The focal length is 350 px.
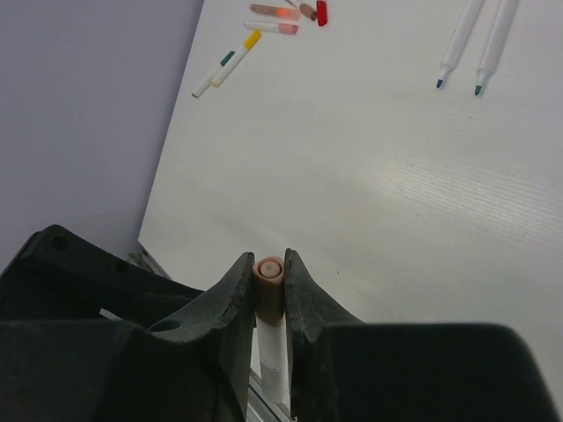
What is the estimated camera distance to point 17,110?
56.5cm

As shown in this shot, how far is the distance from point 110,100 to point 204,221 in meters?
0.30

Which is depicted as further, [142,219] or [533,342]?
[142,219]

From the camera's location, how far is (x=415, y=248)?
320mm

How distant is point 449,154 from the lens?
310mm

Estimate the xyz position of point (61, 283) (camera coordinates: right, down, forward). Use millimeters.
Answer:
(-114, 36, 177)

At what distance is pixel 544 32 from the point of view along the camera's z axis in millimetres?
269

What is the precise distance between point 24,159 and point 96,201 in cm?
14.2

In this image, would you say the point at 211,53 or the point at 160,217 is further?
the point at 160,217

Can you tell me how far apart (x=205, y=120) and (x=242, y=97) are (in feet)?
0.34

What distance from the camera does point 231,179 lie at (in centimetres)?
53.9

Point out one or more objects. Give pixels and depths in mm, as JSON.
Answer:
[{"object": "peach pen cap", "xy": [268, 280], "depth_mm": 120}, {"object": "red cap", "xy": [321, 12], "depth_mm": 443}]

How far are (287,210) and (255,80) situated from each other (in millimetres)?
222

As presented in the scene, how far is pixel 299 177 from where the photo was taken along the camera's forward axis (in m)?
0.44

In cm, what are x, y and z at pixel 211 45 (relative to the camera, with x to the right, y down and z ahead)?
(-13.2, -31.0, 63.5)

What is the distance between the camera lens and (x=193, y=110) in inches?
25.76

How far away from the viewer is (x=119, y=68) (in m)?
0.64

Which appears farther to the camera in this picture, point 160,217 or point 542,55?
point 160,217
